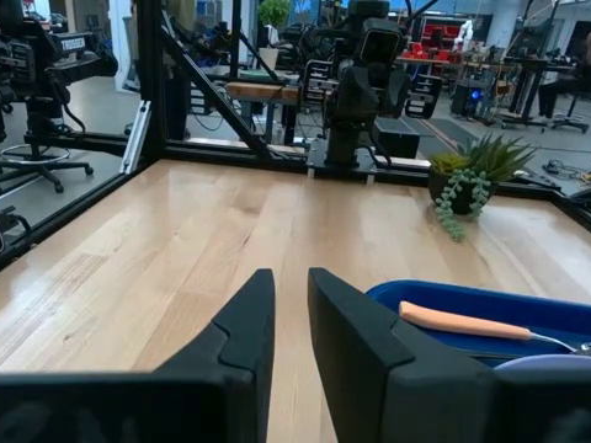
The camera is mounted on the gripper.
The depth of the point at (38, 347) is 31 cm.
The depth of the point at (525, 71) is 512 cm.
The depth of the point at (485, 101) is 537 cm.
The depth of the point at (454, 275) is 48 cm.
